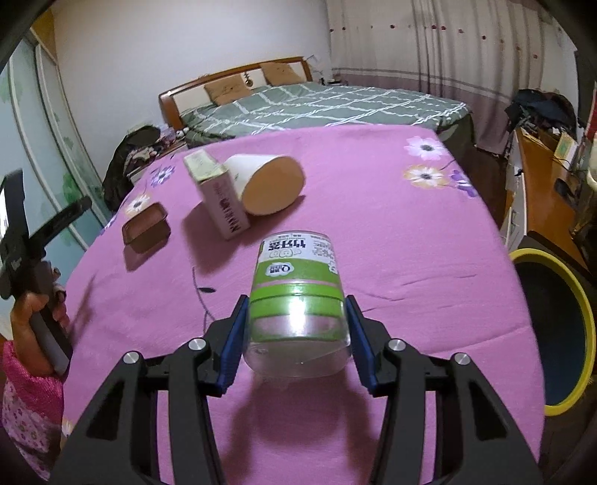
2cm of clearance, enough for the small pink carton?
No.
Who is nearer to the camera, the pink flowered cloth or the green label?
The green label.
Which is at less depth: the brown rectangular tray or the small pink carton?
The small pink carton.
